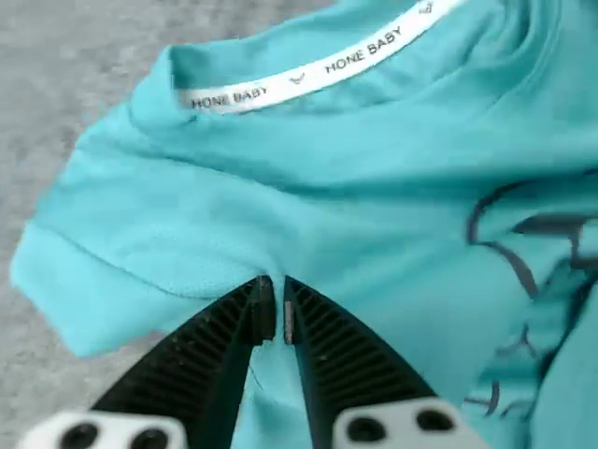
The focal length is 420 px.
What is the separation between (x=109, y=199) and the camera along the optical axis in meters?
0.15

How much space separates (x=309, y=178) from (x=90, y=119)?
0.08m

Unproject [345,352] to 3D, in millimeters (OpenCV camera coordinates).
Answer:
(13, 30, 96)

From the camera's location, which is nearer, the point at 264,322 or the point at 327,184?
the point at 264,322

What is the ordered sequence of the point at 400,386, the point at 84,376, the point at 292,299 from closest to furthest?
1. the point at 400,386
2. the point at 292,299
3. the point at 84,376

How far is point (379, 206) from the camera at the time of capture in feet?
0.49

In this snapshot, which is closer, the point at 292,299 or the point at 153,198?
the point at 292,299

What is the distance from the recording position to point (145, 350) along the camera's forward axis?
0.17 meters

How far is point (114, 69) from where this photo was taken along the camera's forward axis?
154 mm

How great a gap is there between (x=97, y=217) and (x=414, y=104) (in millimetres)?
117

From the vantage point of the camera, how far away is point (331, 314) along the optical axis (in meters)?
0.11

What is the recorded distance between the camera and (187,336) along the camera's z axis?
101mm

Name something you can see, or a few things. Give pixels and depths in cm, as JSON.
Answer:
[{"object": "collar", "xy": [307, 70], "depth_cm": 14.7}]

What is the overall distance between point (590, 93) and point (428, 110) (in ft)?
0.18

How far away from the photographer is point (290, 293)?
0.12 m

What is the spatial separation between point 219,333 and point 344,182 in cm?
6.8

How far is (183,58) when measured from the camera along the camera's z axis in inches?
5.84

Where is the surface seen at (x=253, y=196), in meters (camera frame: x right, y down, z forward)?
(-0.012, -0.008, 0.148)
